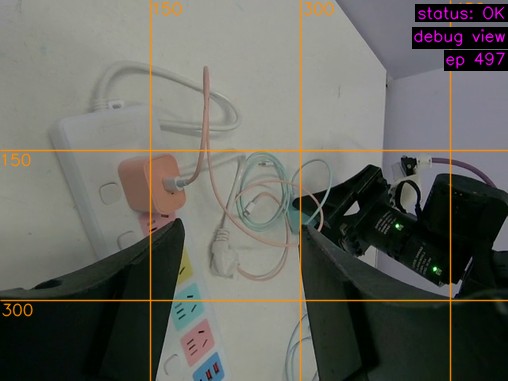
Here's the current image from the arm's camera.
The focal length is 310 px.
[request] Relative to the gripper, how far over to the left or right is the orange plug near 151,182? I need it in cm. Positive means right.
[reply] -6.6
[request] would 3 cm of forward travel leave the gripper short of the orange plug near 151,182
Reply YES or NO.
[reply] YES
